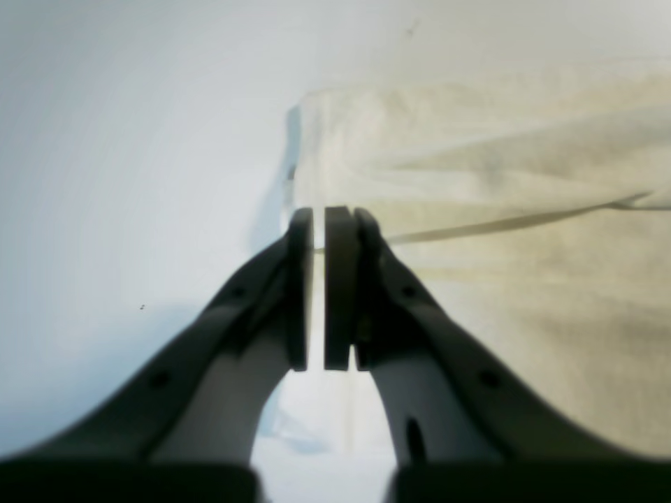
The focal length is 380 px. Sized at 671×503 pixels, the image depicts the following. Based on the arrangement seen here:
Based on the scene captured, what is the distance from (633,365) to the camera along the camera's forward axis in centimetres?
16.3

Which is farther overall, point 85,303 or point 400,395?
point 85,303

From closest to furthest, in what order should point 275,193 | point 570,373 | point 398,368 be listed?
point 398,368, point 570,373, point 275,193

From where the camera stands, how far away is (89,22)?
1.014ft

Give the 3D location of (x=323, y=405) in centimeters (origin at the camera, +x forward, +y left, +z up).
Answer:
(18.2, 0.6, -7.4)

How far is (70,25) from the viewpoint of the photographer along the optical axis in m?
0.313

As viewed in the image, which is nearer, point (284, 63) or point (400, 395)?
point (400, 395)

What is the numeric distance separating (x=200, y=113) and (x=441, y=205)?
0.558ft

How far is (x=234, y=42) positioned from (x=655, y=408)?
314 mm

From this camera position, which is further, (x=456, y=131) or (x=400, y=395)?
(x=456, y=131)

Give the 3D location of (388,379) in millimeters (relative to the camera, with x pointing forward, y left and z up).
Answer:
(92, -13, -31)

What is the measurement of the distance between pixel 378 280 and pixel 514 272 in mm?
120

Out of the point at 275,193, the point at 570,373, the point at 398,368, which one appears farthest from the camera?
the point at 275,193

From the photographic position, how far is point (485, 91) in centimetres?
21.4

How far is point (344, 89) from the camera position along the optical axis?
9.16 inches

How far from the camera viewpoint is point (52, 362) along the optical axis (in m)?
0.213

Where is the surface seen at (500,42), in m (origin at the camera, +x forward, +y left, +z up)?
(0.223, -0.096, 0.122)

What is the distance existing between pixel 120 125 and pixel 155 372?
0.258 metres

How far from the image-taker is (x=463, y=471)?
0.039 meters

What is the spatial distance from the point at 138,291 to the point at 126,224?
4.6 cm

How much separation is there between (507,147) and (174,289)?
192mm

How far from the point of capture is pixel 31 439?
20.1 cm

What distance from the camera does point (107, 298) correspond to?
22.0 centimetres
